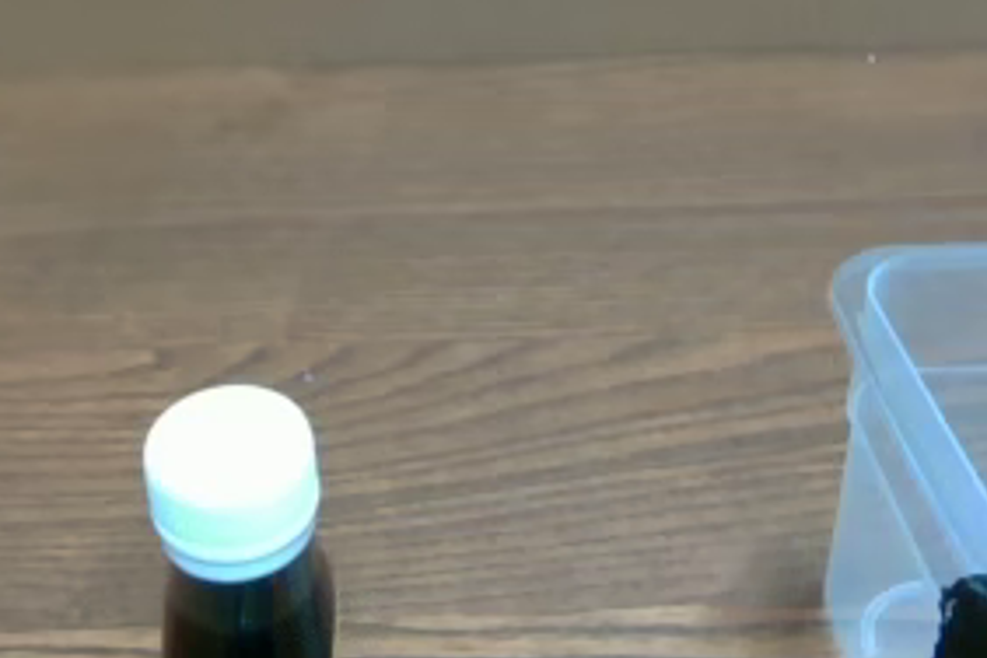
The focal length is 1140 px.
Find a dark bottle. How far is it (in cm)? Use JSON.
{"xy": [232, 488], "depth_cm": 18.7}
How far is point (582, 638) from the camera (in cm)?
29.1
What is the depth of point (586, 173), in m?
0.506
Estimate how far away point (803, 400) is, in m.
0.369
